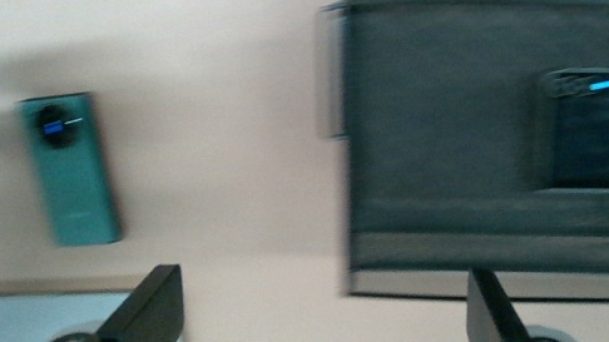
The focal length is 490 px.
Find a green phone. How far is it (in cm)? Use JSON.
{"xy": [70, 169], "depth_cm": 47.5}
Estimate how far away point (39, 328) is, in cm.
52.1
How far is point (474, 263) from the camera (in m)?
0.358
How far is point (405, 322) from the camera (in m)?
0.503
